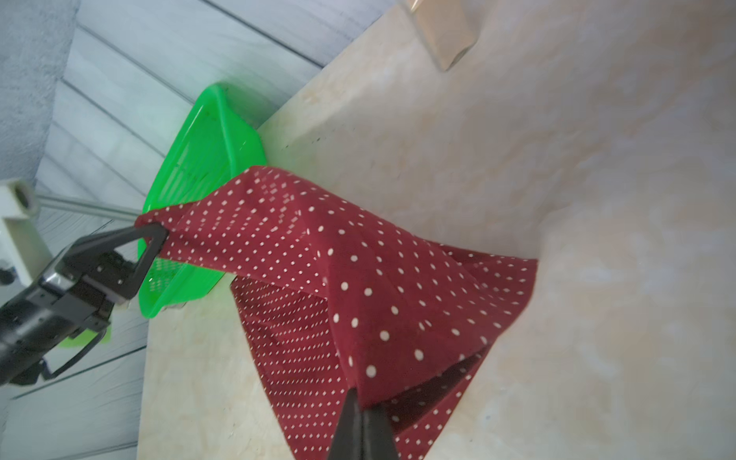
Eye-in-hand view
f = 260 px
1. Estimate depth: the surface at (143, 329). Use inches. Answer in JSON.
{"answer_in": 28}
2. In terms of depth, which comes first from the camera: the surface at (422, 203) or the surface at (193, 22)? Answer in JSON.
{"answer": "surface at (422, 203)"}
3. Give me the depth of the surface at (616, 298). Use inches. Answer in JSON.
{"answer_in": 7}
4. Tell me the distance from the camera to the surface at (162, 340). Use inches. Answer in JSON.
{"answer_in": 25}
